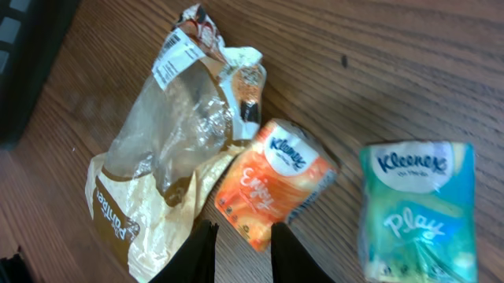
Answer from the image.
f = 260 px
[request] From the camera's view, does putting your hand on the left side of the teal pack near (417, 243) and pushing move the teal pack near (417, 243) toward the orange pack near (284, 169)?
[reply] No
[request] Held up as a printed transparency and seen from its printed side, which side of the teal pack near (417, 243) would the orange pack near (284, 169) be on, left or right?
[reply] Left
